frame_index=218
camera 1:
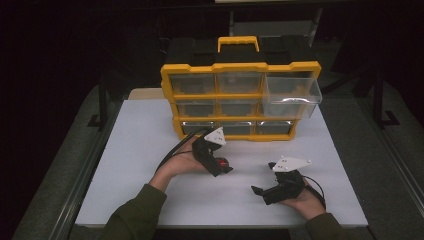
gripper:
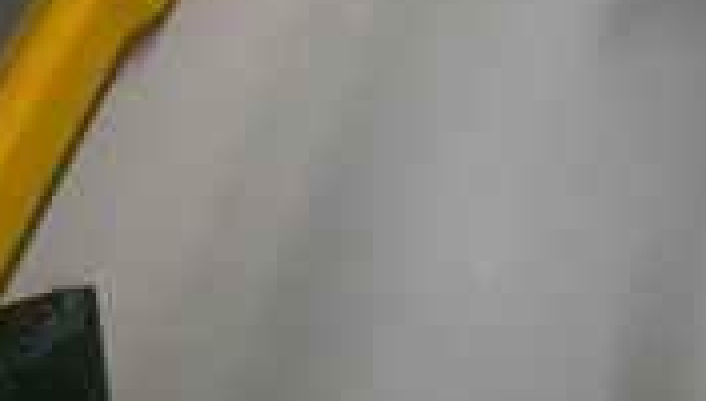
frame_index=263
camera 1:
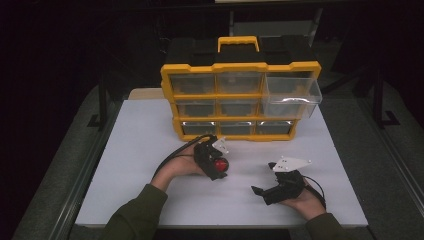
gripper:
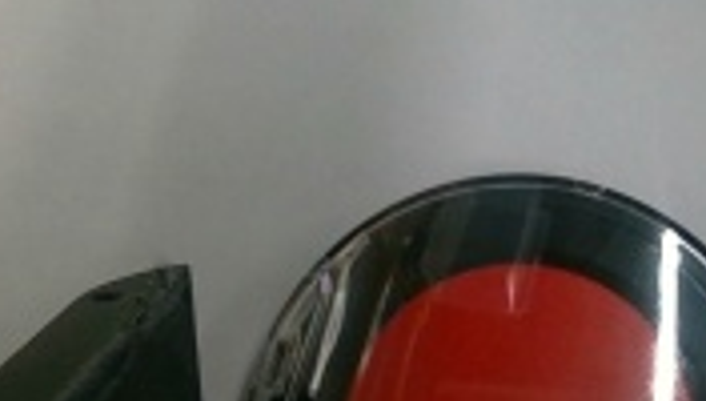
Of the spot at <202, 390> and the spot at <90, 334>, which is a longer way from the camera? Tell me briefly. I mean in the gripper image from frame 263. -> The spot at <202, 390> lies farther out.
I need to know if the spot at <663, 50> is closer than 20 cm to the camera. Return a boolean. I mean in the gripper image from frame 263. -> true
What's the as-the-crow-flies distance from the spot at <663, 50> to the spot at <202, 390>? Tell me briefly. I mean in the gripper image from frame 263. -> Just about 7.5 cm.
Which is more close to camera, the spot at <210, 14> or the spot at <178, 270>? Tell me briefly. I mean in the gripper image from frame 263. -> The spot at <178, 270> is the nearer one.
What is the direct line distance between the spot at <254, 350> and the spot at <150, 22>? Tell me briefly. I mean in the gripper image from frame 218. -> About 8.5 cm apart.
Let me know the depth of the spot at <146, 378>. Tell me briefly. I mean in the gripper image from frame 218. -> Approximately 15.9 cm.
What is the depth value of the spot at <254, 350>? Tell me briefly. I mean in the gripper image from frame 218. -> Depth: 15.9 cm.
